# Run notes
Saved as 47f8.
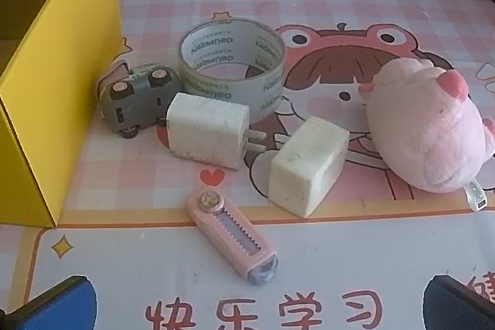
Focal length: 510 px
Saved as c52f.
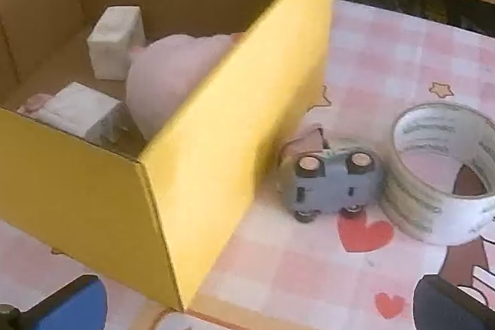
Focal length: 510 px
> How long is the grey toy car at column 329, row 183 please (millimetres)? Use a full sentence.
Based on the photo, the length of the grey toy car at column 329, row 183 is estimated at 60 mm.
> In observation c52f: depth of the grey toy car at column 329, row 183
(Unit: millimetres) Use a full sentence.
The camera sees the grey toy car at column 329, row 183 at a depth of 285 mm.
